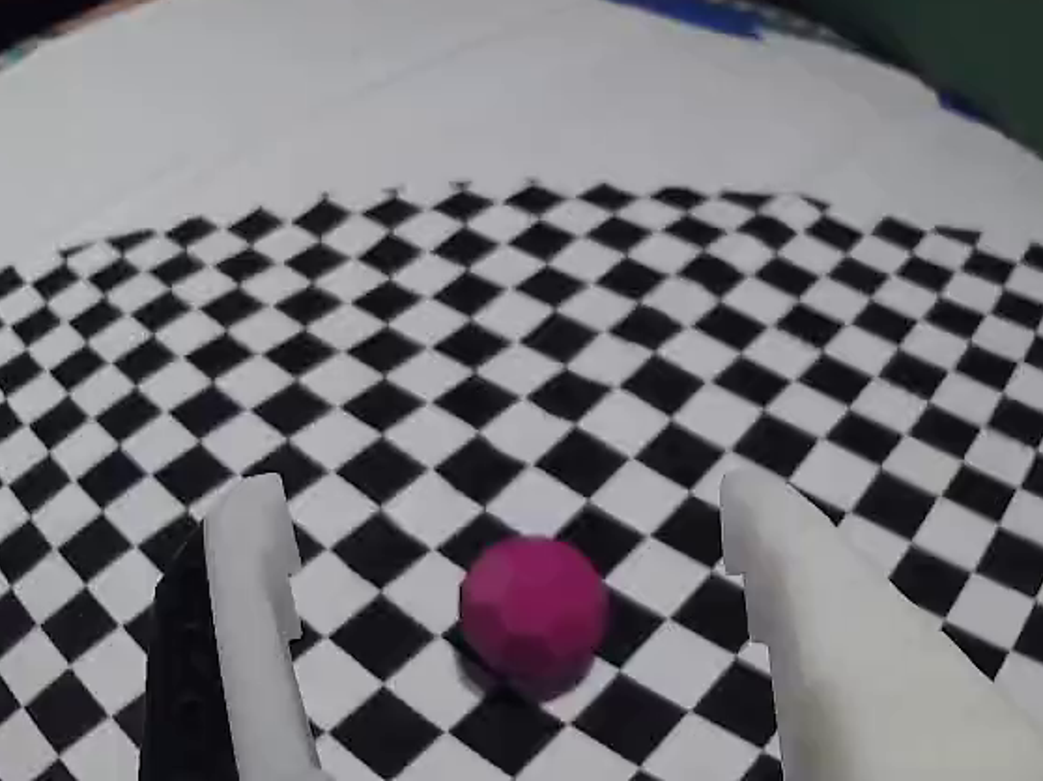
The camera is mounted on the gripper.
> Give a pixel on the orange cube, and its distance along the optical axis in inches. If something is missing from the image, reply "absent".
absent
> Locate a pink ball with one point. If something is missing from the image, reply "absent".
(533, 610)
